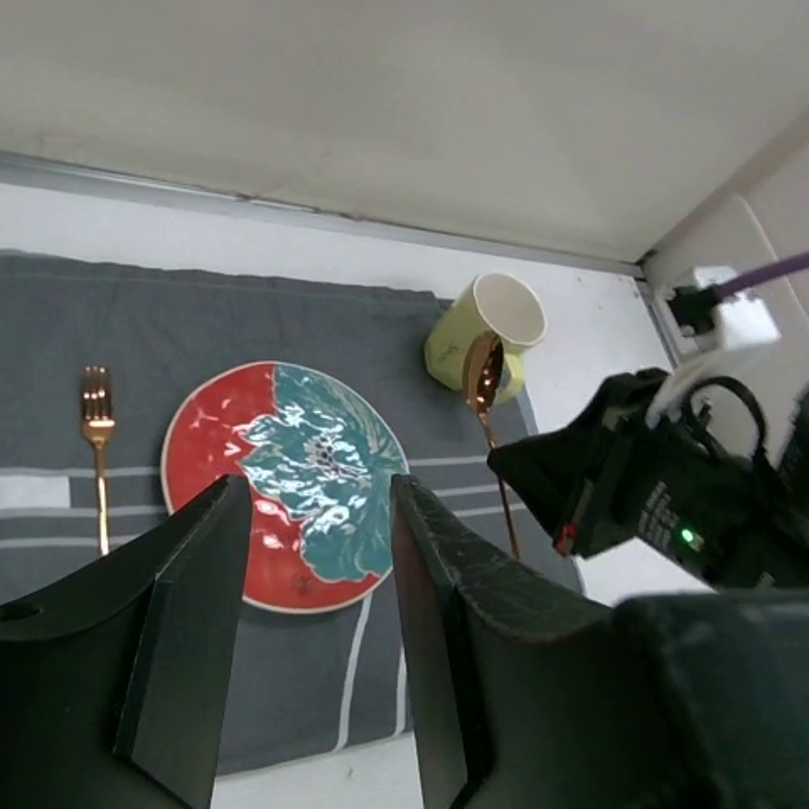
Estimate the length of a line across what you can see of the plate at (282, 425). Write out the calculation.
Real size ≈ 21.5 cm
Opposite edges: (208, 382), (376, 584)
Size in the image = √((376 - 208)² + (584 - 382)²) = 263 px
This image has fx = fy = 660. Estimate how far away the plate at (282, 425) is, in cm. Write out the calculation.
Depth = focal length × real size / size in the image = 660 × 21.5 / 263 = 54.0 cm
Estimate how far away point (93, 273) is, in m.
0.56
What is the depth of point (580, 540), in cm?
34.1
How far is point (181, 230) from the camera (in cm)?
62.9
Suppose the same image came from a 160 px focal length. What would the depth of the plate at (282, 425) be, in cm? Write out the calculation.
Depth = focal length × real size / size in the image = 160 × 21.5 / 263 = 13.1 cm
